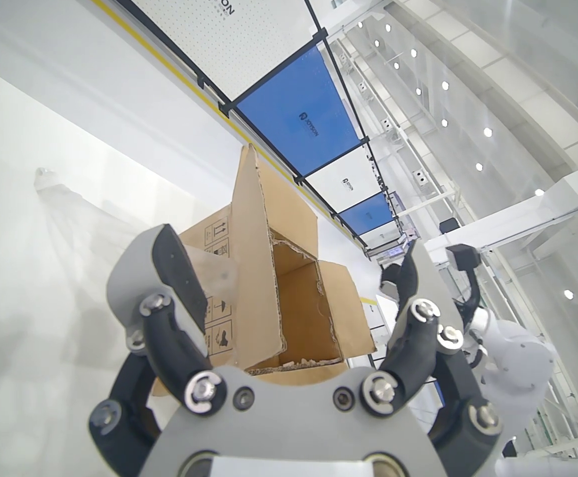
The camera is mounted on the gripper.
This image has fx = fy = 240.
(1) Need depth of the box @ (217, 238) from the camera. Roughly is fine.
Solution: Approx. 0.3 m
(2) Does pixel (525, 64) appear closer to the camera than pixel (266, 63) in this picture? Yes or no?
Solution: No
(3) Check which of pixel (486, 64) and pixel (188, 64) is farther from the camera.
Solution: Pixel (486, 64)
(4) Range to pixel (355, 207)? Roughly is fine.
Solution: Approx. 4.3 m
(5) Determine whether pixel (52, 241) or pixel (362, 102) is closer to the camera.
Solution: Pixel (52, 241)
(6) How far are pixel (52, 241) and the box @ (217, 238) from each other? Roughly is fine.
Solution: Approx. 0.2 m
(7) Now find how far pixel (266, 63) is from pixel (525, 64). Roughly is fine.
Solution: Approx. 5.3 m
